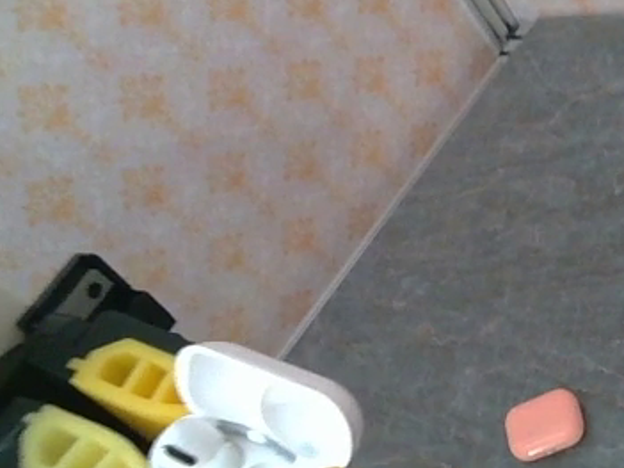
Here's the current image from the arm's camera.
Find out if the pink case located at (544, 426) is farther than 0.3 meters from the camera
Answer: yep
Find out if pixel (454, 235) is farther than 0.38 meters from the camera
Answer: yep
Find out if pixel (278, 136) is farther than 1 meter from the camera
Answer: nope
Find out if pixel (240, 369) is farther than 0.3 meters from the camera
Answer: nope
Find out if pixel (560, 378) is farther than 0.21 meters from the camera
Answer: yep
